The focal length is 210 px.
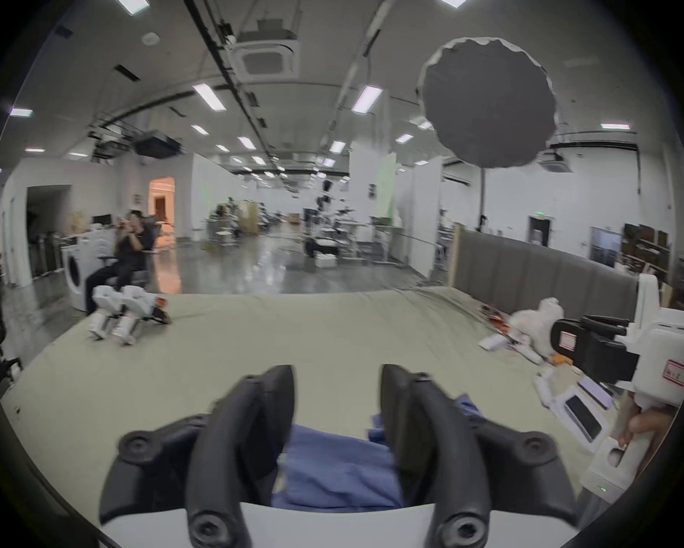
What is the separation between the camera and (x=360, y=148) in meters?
5.421

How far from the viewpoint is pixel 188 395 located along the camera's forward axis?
34.5 cm

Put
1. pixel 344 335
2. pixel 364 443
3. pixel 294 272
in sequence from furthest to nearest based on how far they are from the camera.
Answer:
pixel 294 272 > pixel 344 335 > pixel 364 443

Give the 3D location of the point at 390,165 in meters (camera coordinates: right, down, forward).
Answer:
(0.950, -2.111, 3.698)

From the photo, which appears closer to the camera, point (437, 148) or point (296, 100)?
point (296, 100)

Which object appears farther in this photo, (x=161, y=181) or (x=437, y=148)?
(x=437, y=148)

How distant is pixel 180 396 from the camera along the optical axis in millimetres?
334

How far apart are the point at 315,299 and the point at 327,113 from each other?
674.4 cm

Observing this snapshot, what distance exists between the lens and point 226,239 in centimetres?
499.7

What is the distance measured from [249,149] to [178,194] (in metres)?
2.941

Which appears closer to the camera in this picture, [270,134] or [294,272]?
[294,272]

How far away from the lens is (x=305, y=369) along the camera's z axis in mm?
507

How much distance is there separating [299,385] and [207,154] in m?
8.101

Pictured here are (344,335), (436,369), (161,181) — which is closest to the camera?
(436,369)

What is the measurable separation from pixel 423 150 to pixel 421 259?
207.94 inches

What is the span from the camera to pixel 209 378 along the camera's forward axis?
415 millimetres

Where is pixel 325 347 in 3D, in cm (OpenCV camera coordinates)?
(-4.9, 22.0, 60.7)

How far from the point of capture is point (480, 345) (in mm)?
592

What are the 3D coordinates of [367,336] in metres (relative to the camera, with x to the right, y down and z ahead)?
(0.085, 0.207, 0.681)

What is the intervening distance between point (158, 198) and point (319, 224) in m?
5.744

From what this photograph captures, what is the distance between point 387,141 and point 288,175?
3.475 metres

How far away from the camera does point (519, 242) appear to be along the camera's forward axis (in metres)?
0.718

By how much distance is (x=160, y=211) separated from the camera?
497.1cm
